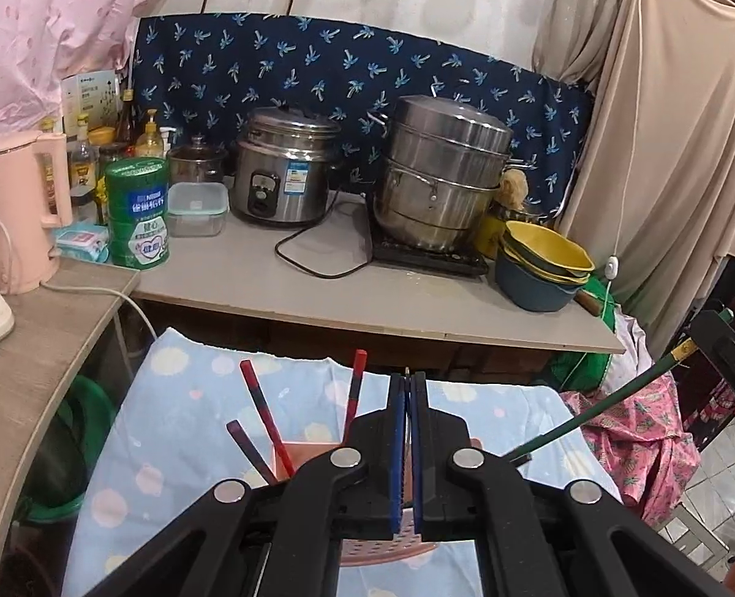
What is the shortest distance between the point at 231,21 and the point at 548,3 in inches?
39.66

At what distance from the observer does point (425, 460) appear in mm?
82

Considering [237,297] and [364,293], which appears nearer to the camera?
[237,297]

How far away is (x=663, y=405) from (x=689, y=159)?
2.655ft

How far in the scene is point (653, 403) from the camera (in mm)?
798

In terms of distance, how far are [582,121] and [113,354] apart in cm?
138.9

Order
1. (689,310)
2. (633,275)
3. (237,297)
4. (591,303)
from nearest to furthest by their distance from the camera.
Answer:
(237,297) → (591,303) → (689,310) → (633,275)

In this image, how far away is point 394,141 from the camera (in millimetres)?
752

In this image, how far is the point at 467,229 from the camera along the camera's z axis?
2.727 ft

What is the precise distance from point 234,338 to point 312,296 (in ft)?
0.616

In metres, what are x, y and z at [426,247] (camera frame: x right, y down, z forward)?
(0.132, -0.115, 0.831)

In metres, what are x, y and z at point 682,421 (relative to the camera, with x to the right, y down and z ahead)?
(0.997, 0.417, 0.849)

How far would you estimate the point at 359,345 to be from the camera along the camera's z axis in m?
0.741

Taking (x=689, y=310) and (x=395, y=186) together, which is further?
(x=689, y=310)

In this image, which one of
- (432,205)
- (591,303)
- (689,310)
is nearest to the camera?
(432,205)

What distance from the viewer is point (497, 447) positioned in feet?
1.611

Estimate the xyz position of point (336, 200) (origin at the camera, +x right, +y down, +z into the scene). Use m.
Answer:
(-0.097, -0.296, 1.119)

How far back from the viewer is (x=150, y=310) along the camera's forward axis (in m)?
0.622

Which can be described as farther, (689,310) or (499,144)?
(689,310)

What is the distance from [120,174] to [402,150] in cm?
55.5

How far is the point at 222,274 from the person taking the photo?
669 millimetres

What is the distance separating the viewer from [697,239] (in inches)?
35.32

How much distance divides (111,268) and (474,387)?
662 millimetres
